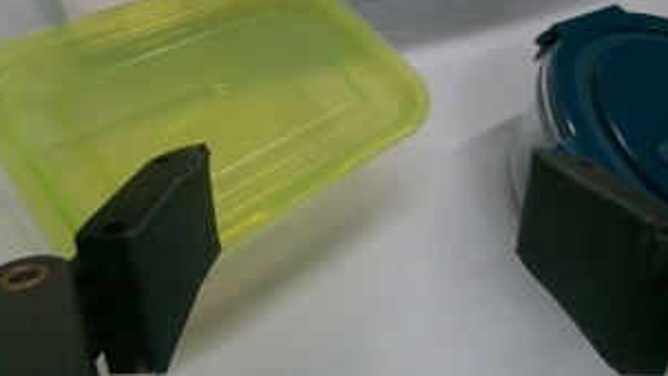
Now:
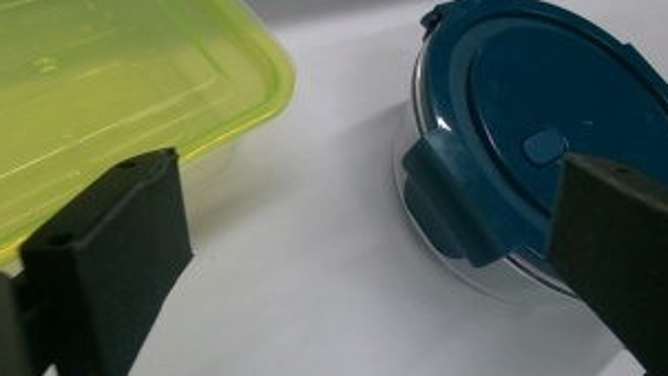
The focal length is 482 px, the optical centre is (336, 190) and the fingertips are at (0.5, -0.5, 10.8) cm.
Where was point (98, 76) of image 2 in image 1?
[253, 99]
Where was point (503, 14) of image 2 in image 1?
[617, 29]
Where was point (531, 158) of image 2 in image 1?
[667, 161]
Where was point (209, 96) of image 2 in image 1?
[352, 114]
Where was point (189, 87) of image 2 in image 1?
[335, 107]
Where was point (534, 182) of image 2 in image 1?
out of view
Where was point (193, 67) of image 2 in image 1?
[337, 89]
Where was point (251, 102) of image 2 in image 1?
[391, 119]
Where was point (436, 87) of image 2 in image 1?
[565, 98]
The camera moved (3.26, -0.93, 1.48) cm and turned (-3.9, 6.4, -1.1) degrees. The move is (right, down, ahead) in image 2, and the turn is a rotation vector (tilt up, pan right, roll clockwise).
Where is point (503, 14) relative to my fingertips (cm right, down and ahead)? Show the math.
Match in image 1: (617, 29)
Lens distortion: small
Corrected for the turn = (617, 29) rotated by (3.9, -6.4, 1.1) degrees = (558, 7)
Parallax in x = 558 - 503 = 55 px
Pixels from centre = 558 - 336 = 222 px
Depth = (focal length × move right - pixels from centre × move ahead) / parallax = (482 × 3.26 - 222 × 1.48) / 55 = (1571.32 - 328.56) / 55 = 1242.76 / 55 = 22.6 cm
Right of the camera = (x - centre x) × depth / focal length = (503 - 336) × 22.6 / 482 = 7.8 cm
Down from the camera = (y - centre y) × depth / focal length = (14 - 190) × 22.6 / 482 = -8.3 cm
From the fingertips = (right, down, depth) - fingertips = (7.8, -8.3, 22.6) - (0.5, -0.5, 10.8) = (7.3, -7.8, 11.8) cm
If I closed now, would that point be between the fingertips? no
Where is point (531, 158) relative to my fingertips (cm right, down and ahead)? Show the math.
Match in image 1: (667, 161)
Lens distortion: small
Corrected for the turn = (667, 161) rotated by (3.9, -6.4, 1.1) degrees = (595, 136)
Parallax in x = 595 - 531 = 64 px
Pixels from centre = 595 - 336 = 259 px
Depth = (focal length × move right - pixels from centre × move ahead) / parallax = (482 × 3.26 - 259 × 1.48) / 64 = (1571.32 - 383.32) / 64 = 1188 / 64 = 18.6 cm
Right of the camera = (x - centre x) × depth / focal length = (531 - 336) × 18.6 / 482 = 7.5 cm
Down from the camera = (y - centre y) × depth / focal length = (158 - 190) × 18.6 / 482 = -1.2 cm
From the fingertips = (right, down, depth) - fingertips = (7.5, -1.2, 18.6) - (0.5, -0.5, 10.8) = (7.0, -0.7, 7.8) cm
If I closed now, would that point be between the fingertips? no
